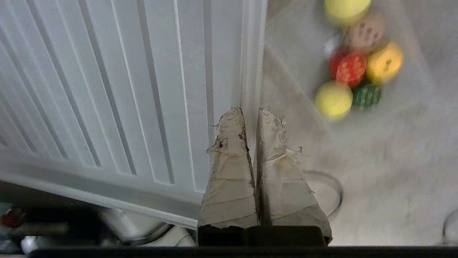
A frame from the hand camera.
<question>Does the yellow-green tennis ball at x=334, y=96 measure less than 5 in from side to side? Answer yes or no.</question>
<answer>yes</answer>
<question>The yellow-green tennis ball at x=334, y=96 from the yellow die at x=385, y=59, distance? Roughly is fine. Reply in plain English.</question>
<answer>My estimate is 4 in.</answer>
